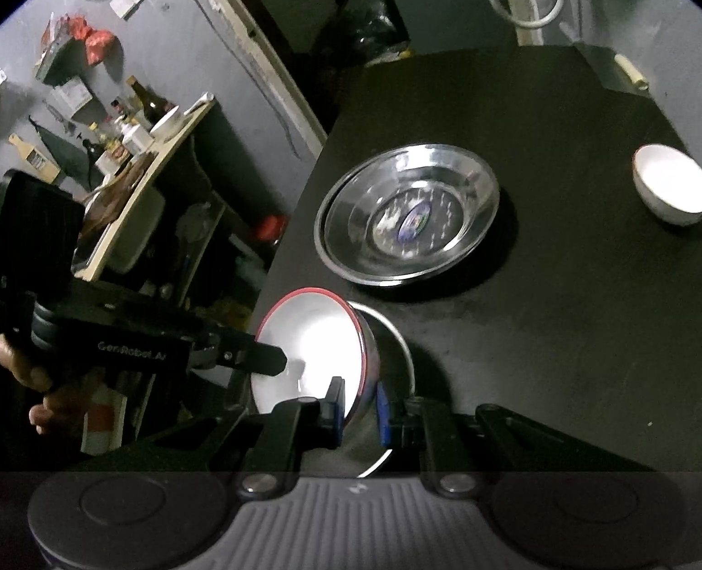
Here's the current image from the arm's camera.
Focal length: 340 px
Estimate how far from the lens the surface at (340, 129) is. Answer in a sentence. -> It's roughly 0.456 metres from the lens.
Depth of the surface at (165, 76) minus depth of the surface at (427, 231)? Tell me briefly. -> About 0.562 metres.
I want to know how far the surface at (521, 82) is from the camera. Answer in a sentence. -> I'd say 0.365 metres.
